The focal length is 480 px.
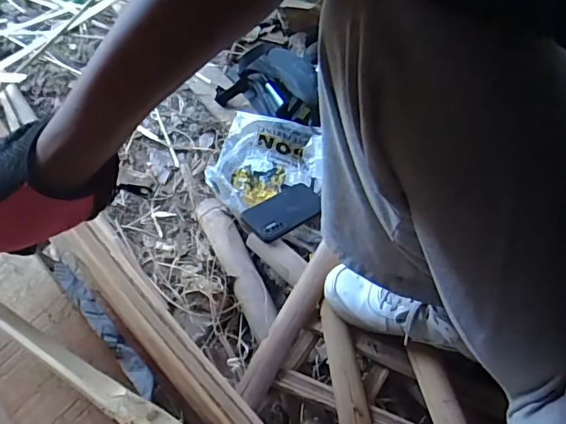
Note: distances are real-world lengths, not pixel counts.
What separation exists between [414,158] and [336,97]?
0.097m

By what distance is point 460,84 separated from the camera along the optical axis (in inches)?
11.67

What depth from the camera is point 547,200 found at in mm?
324

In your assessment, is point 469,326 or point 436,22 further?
point 469,326

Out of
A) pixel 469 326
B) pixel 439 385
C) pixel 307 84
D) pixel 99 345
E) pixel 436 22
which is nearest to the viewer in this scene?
pixel 436 22

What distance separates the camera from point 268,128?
95.7 cm

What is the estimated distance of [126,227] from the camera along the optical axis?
0.904m

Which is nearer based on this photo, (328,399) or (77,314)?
(77,314)

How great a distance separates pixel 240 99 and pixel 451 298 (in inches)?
29.37

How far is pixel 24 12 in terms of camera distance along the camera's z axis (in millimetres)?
1272

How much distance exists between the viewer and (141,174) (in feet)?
3.165

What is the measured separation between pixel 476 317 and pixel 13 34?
1.232 metres

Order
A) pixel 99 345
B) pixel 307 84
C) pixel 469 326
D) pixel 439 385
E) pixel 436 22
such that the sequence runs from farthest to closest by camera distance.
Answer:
1. pixel 307 84
2. pixel 439 385
3. pixel 469 326
4. pixel 99 345
5. pixel 436 22

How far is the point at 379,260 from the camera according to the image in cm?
52.6

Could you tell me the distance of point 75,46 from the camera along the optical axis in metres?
1.173

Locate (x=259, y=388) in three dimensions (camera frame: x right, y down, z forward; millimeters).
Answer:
(-33, 247, 676)

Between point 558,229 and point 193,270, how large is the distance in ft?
2.067

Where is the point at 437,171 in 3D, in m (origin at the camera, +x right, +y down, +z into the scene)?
(0.110, -0.029, 0.343)

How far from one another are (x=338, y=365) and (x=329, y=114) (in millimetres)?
387

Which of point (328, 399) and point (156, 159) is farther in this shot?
point (156, 159)

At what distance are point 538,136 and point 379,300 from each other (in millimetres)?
382

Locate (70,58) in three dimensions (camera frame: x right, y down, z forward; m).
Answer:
(-0.513, -0.371, 1.166)

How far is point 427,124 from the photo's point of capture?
32.3 centimetres
